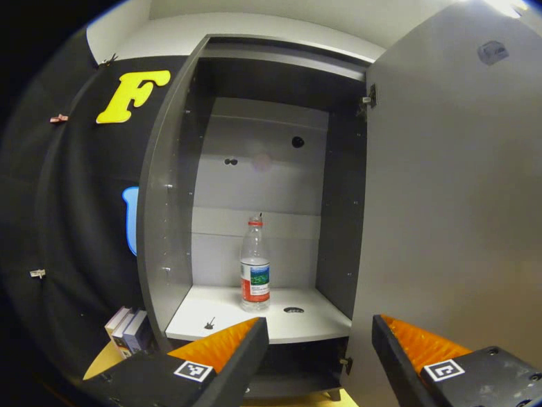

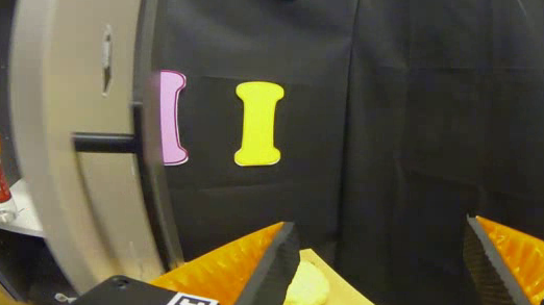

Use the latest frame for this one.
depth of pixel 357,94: 108.3 cm
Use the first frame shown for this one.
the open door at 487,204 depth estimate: 12.8 cm
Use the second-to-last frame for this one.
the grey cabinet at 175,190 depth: 42.4 cm
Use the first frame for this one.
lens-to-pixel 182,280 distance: 47.0 cm
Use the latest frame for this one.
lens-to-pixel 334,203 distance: 119.8 cm
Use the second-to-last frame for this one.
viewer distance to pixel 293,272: 60.1 cm
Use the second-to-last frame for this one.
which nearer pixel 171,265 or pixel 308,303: Pixel 171,265
